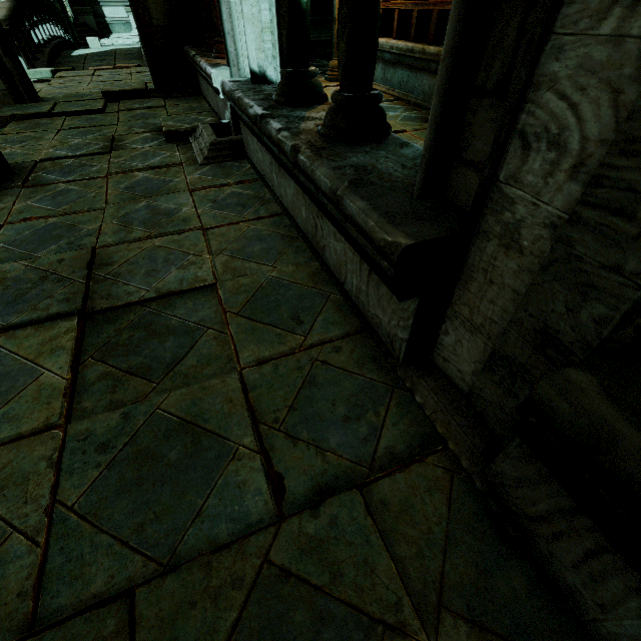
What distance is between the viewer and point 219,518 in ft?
3.86

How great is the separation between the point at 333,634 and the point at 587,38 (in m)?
1.60

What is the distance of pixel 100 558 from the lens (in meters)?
1.09

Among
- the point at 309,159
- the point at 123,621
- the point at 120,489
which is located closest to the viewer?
the point at 123,621

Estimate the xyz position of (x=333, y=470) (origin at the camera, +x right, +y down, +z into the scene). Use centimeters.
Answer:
(5, 62, 132)

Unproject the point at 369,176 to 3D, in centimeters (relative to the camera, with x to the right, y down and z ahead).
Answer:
(23, -67, 149)

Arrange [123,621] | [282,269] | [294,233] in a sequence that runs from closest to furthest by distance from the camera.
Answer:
[123,621]
[282,269]
[294,233]

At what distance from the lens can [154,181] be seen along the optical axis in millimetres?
3449

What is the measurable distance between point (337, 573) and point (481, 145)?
1.50 metres

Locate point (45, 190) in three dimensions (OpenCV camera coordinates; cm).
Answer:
(-283, -134, 330)

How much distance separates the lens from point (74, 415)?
60.0 inches

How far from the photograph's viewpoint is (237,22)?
312 centimetres

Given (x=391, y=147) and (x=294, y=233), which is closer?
(x=391, y=147)

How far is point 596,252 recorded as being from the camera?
29.8 inches

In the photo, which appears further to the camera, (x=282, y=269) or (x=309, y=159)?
(x=282, y=269)

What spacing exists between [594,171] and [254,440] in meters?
1.40

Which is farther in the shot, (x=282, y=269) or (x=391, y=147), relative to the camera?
(x=282, y=269)

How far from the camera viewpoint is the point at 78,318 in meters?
1.94

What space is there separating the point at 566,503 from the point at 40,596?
64.9 inches

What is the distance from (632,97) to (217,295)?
2.01m

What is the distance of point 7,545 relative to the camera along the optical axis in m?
1.14

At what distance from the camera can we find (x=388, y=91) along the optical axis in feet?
21.3

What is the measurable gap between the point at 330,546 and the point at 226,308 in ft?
4.53
